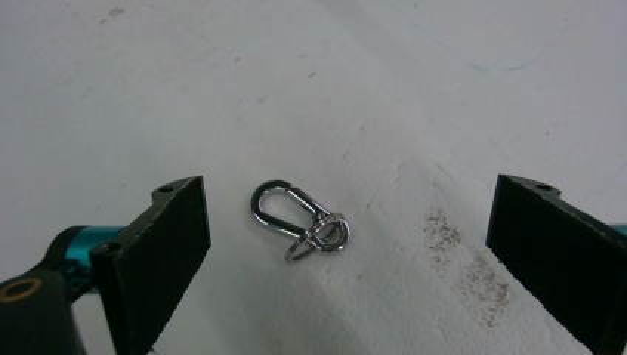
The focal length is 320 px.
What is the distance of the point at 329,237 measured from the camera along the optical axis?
0.483ft

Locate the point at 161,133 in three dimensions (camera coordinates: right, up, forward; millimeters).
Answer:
(-80, 23, 170)

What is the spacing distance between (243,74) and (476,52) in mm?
144

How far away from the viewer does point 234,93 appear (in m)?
0.180

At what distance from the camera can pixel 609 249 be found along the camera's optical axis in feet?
0.210

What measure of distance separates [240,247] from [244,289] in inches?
0.73

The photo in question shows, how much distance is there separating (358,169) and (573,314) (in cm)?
10.6

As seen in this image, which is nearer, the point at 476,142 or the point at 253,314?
the point at 253,314

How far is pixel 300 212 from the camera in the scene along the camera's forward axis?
0.156 m

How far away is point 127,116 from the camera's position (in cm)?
17.3

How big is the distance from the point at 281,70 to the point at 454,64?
4.13 inches

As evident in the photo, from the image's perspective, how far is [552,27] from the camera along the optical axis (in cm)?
21.0

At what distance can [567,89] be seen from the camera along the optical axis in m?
0.192

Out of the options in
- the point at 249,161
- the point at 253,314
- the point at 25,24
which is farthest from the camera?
the point at 25,24

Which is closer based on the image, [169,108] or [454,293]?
[454,293]

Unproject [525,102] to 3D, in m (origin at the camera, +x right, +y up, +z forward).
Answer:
(0.124, 0.043, 0.187)

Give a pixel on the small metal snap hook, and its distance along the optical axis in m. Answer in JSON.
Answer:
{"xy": [299, 219], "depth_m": 0.154}

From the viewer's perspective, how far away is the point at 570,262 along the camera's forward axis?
0.073m
